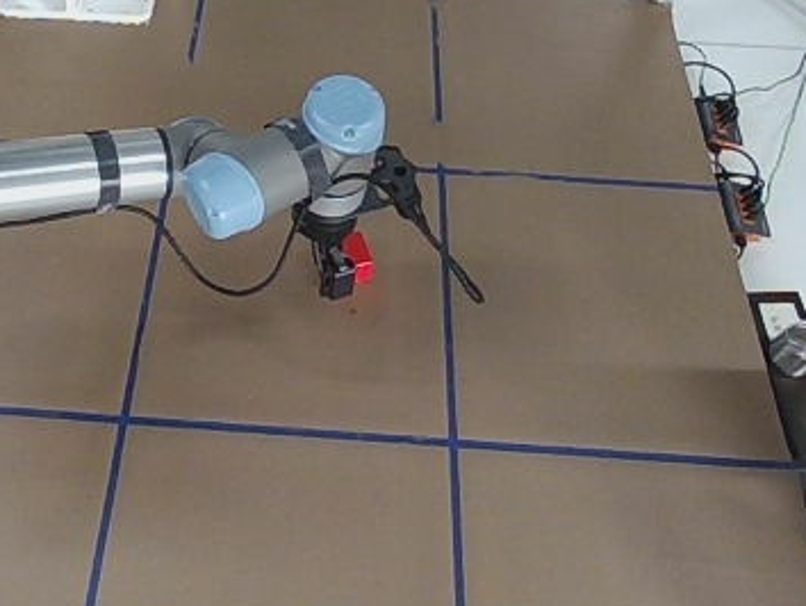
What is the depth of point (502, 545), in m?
0.942
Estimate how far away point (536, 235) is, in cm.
118.0
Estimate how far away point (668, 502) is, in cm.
96.9
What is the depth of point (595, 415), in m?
1.031
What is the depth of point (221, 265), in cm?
114.4
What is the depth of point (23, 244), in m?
1.164
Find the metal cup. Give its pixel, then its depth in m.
(798, 349), 1.086 m
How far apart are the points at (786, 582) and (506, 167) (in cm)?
60.4
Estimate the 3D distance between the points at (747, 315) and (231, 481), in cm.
70.8
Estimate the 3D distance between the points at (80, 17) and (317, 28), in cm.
39.7
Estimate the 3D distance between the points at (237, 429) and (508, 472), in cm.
32.4
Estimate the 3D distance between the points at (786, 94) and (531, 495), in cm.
92.4
